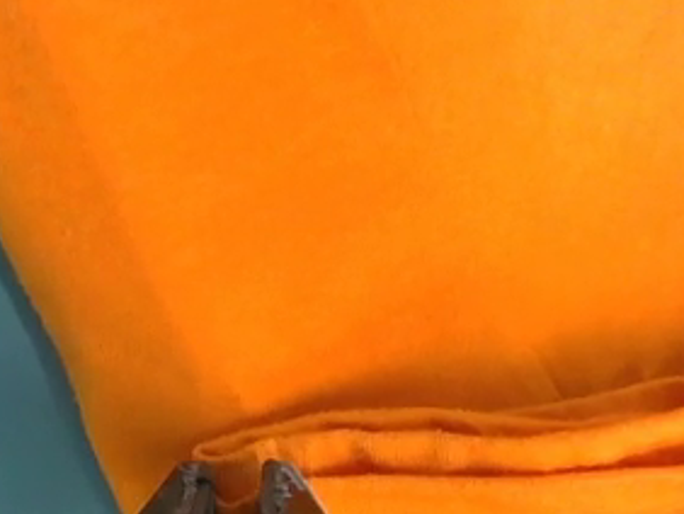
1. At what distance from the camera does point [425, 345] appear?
~0.167 meters.
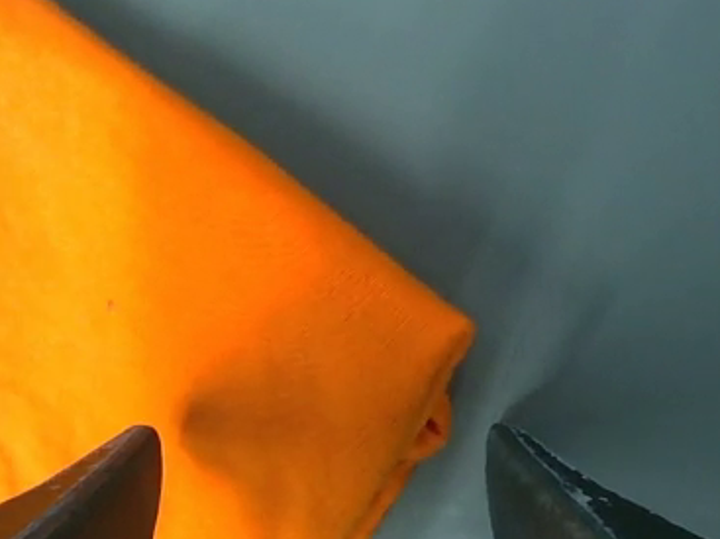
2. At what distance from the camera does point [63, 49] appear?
~0.157 meters.
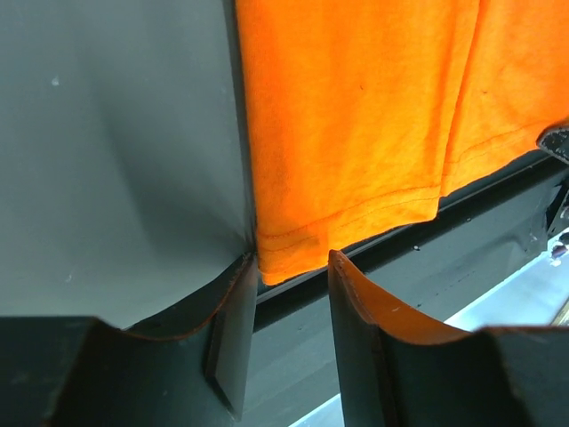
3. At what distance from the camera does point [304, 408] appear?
~0.252 meters.
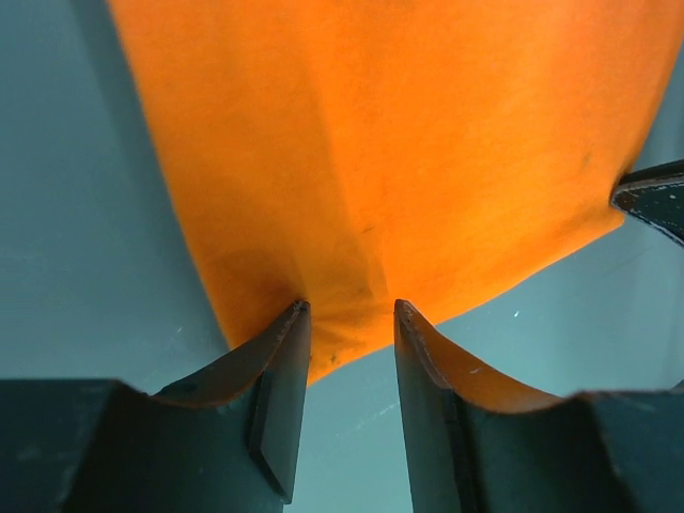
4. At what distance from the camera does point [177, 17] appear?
~0.099 meters.
